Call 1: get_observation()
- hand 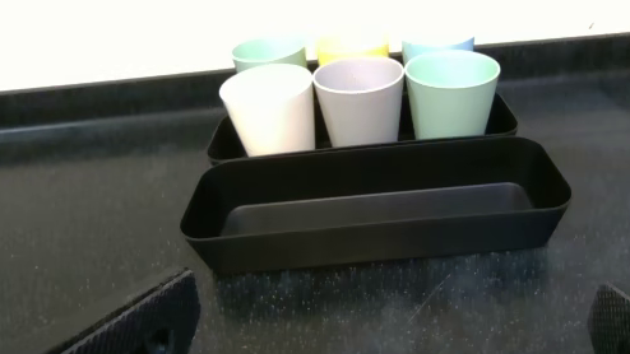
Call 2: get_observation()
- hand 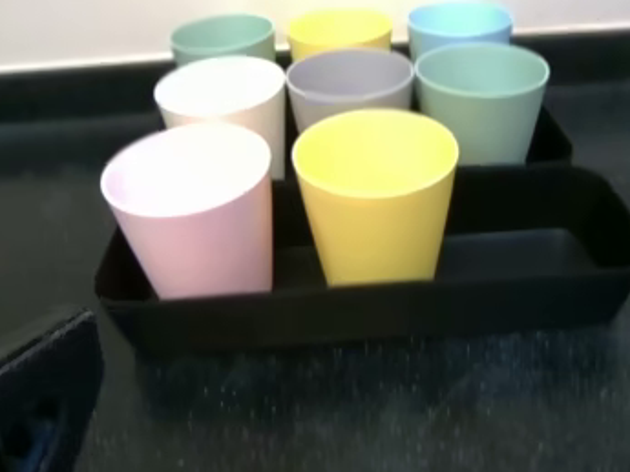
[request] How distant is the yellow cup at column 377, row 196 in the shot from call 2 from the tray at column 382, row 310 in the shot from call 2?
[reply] 2.5 in
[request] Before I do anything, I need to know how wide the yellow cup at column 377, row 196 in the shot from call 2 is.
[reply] 2.6 in
